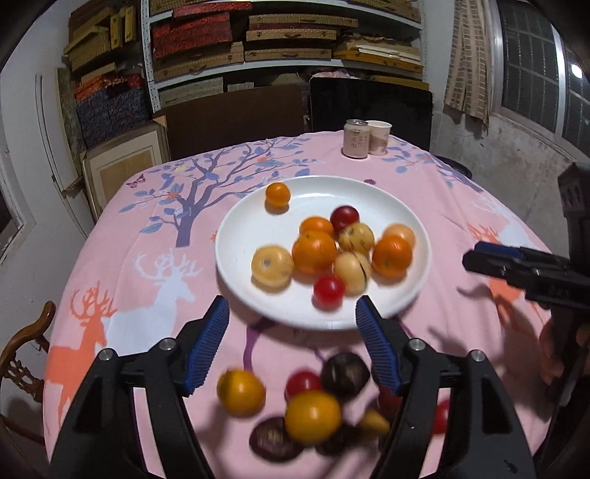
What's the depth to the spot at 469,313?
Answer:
18.8 cm
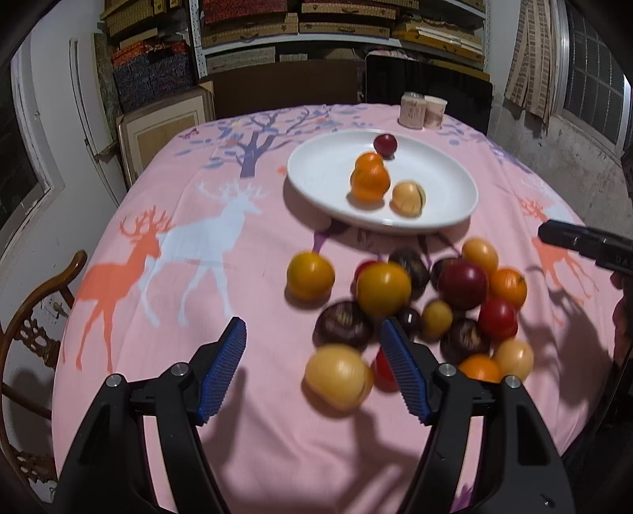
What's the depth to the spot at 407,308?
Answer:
16.0 cm
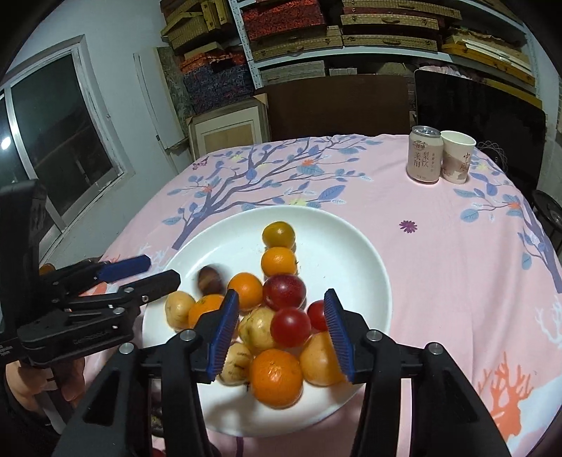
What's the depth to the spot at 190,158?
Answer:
152.8 cm
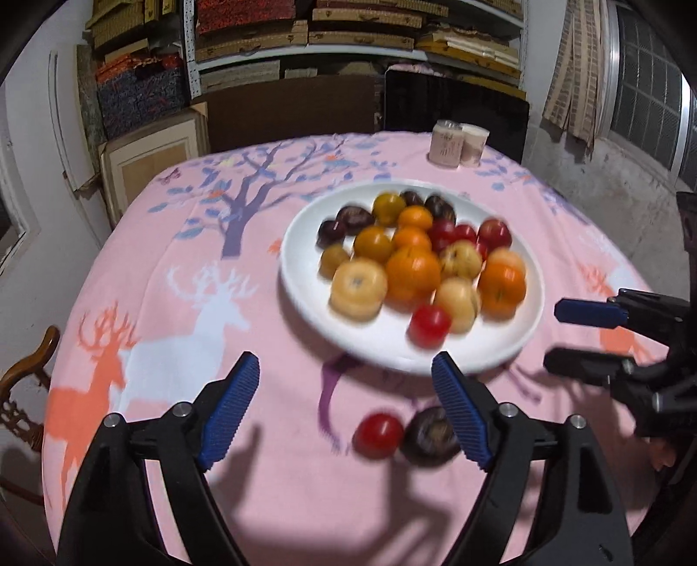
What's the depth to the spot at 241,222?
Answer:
32.1 cm
